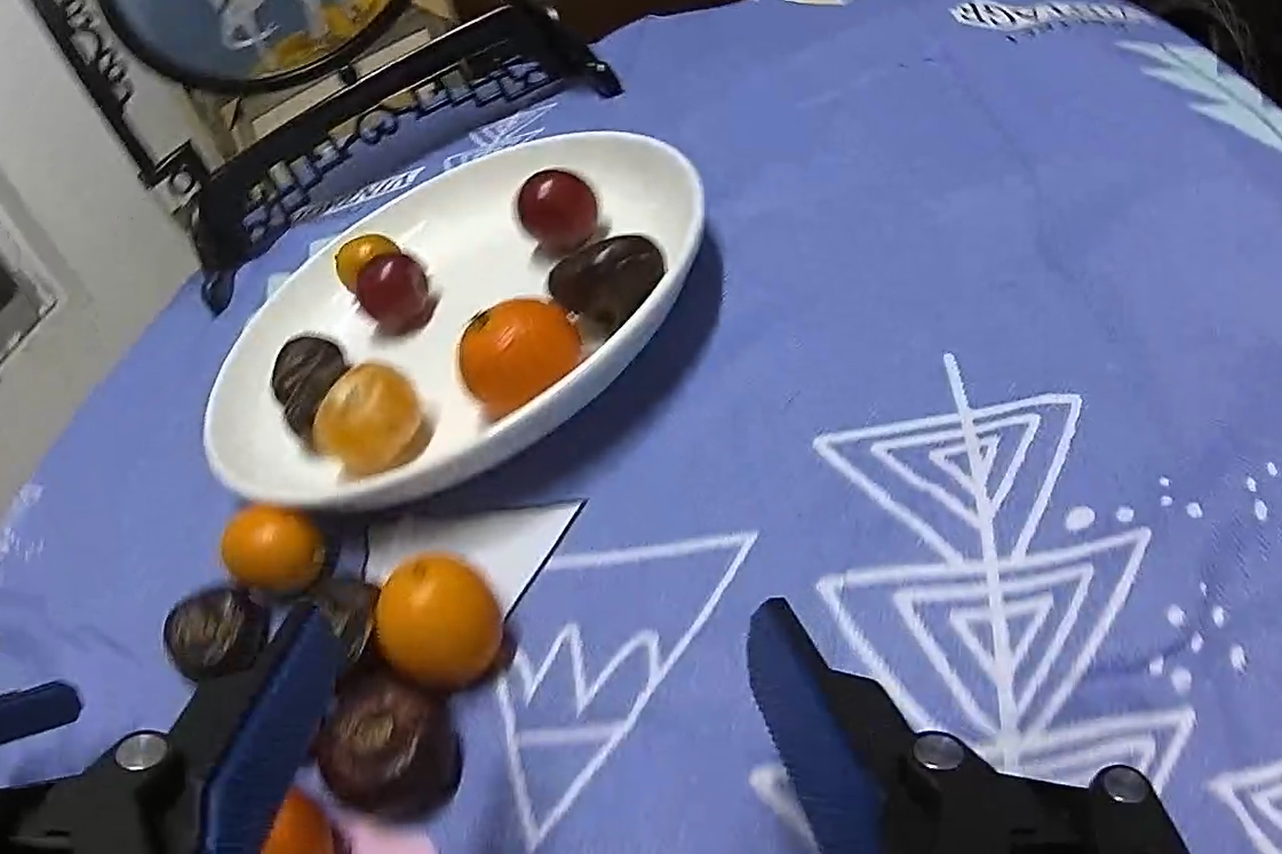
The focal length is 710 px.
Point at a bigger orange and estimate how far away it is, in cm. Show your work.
Pixel: (517, 349)
Endpoints: (465, 383), (567, 315)
Size in pixels = √((567 - 465)² + (383 - 315)²) = 123 px
True size ≈ 4.3 cm
Depth = focal length × true size / size in pixels = 710 × 4.3 / 123 = 24.8 cm
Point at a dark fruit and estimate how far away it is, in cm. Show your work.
Pixel: (555, 205)
Endpoints: (532, 235), (585, 182)
Size in pixels = √((585 - 532)² + (235 - 182)²) = 75 px
True size ≈ 3.6 cm
Depth = focal length × true size / size in pixels = 710 × 3.6 / 75 = 34.1 cm
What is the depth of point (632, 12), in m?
1.12
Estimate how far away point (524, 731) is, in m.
0.18
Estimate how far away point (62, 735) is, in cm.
24.6
